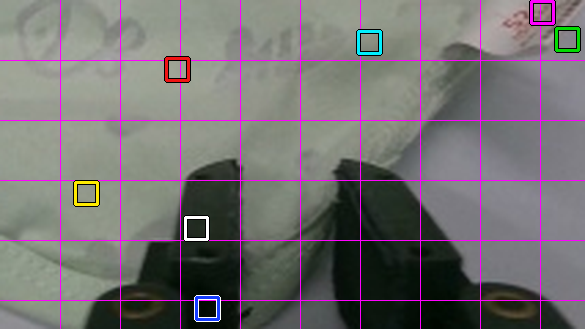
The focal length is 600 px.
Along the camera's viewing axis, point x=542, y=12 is 10 cm out.
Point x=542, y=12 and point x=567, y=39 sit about 4 cm from each other.
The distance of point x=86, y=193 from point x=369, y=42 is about 6 cm.
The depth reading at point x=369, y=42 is 11 cm.
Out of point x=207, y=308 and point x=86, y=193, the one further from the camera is point x=86, y=193.
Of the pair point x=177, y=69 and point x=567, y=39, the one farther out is point x=567, y=39.
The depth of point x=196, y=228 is 8 cm.
